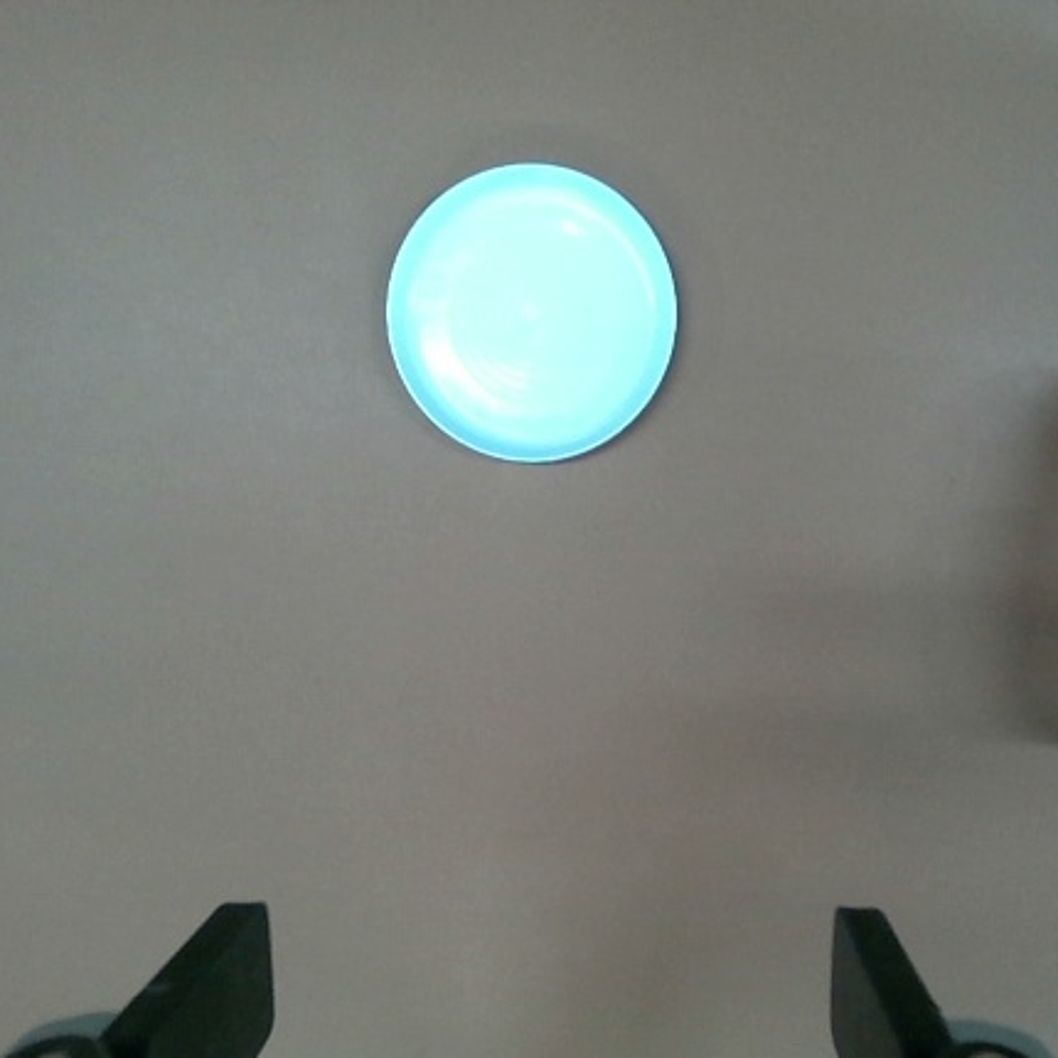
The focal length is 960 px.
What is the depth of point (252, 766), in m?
0.670
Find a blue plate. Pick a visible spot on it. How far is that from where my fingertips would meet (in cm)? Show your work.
Where the fingertips would meet: pixel (550, 961), depth ≈ 16.4 cm
Blue plate: pixel (535, 308), depth ≈ 61.8 cm
Forward = object depth − fingertip depth = 61.8 − 16.4 = 45.4 cm
Right of the fingertips ≈ -3.9 cm
Down from the fingertips ≈ -25.2 cm
Straight-line distance = √(forward² + right² + down²) = √(45.4² + (-3.9)² + (-25.2)²) = 52.1 cm
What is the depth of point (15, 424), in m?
0.635
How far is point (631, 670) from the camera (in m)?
0.660
